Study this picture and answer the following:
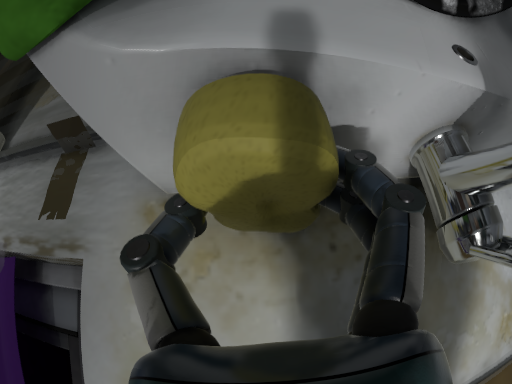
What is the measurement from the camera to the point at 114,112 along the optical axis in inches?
4.10

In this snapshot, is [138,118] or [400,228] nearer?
[400,228]

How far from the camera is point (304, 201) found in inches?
3.94

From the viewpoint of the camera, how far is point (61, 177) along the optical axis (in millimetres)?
201

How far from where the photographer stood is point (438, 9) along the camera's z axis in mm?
112

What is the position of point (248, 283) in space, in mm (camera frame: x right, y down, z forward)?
(-5, 64, 162)

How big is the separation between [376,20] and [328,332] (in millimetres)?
201

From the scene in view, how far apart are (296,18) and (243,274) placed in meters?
0.160

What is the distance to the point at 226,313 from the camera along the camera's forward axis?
6.00 inches

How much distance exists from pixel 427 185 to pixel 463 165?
3.7 cm

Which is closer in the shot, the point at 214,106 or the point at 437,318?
the point at 214,106

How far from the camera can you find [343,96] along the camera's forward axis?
0.109 metres

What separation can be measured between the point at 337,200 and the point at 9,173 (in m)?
0.388

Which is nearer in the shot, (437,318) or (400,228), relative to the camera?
(400,228)

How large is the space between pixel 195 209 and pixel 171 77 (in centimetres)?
5.8

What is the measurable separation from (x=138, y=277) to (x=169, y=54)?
8.3cm

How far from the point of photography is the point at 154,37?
0.258ft

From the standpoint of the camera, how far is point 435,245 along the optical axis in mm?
170

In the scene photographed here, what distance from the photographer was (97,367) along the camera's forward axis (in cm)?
12.6

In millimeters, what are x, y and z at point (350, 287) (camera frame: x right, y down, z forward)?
(69, 70, 159)

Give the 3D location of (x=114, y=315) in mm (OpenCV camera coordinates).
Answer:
(-109, 95, 147)

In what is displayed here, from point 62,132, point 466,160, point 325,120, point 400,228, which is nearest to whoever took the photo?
point 400,228

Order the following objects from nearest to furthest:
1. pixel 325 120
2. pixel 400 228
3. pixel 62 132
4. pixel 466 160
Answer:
pixel 400 228 → pixel 325 120 → pixel 466 160 → pixel 62 132
